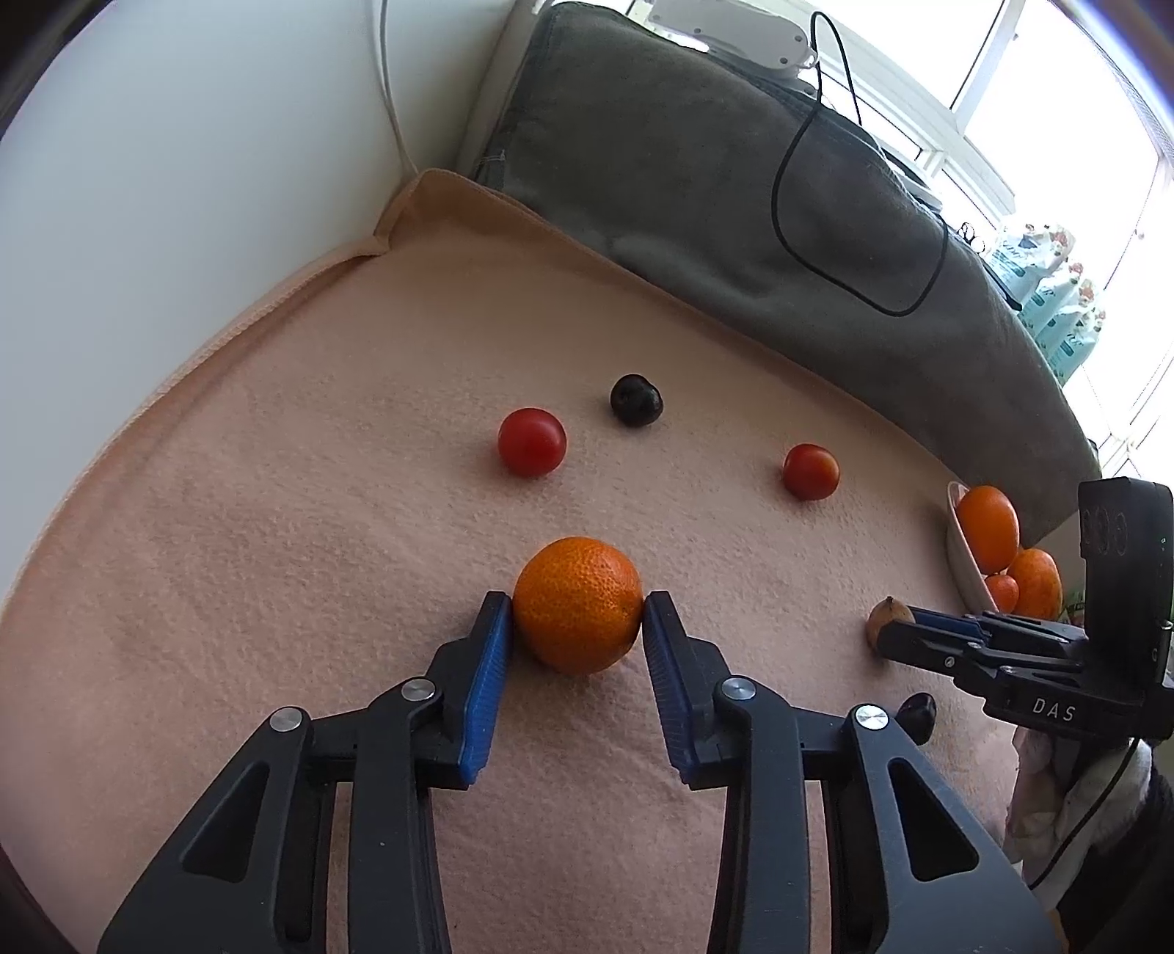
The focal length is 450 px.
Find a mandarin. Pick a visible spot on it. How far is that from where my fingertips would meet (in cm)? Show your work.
Where the fingertips would meet: at (578, 605), depth ~ 13.1 cm
Mandarin: at (578, 613), depth ~ 10.6 cm
Forward = object depth - fingertip depth = 10.6 - 13.1 = -2.5 cm
Right of the fingertips ~ 0.0 cm
Down from the fingertips ~ -0.4 cm
Distance = sqrt(forward**2 + right**2 + down**2) = sqrt((-2.5)**2 + 0.0**2 + (-0.4)**2) = 2.5 cm
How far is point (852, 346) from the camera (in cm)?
29.1
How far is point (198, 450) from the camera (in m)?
0.11
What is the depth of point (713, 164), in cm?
23.9
